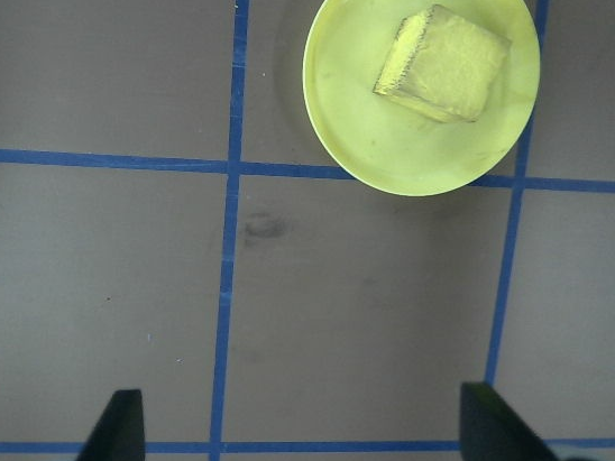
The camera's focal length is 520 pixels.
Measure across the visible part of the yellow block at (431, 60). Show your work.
Physical span ≈ 7.8 cm
Opposite edges: (393, 43), (491, 86)
Span in pixels = √((491 − 393)² + (86 − 43)²) = 107 px
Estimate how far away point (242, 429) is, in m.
0.44
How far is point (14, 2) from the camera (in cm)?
36.9
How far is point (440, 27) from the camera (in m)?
0.34
